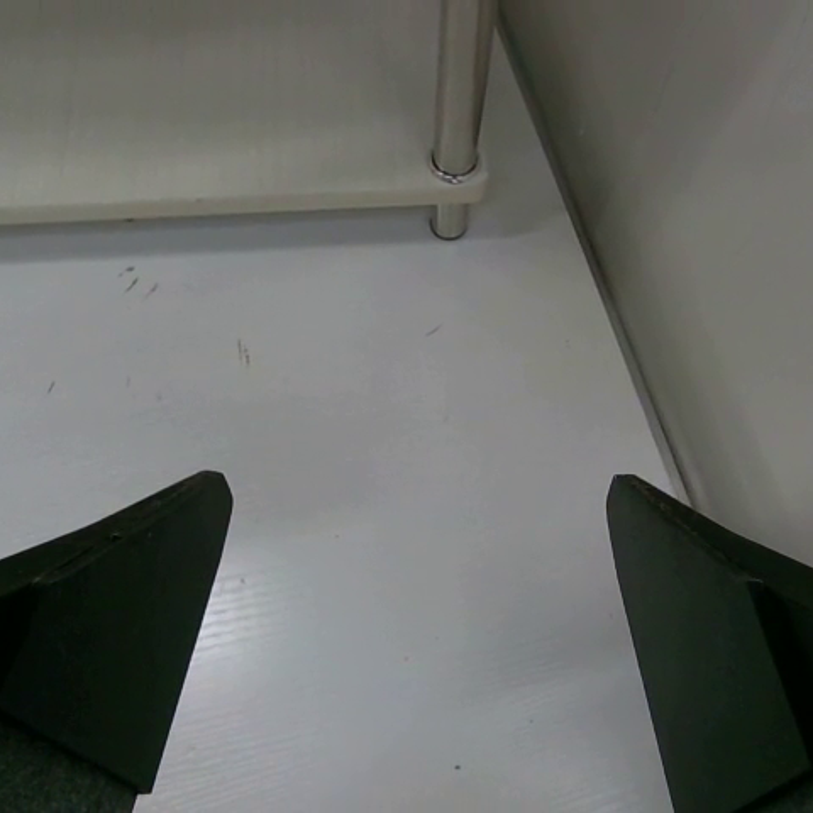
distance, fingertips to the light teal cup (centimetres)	Not in view
shelf leg pixel	column 459, row 102
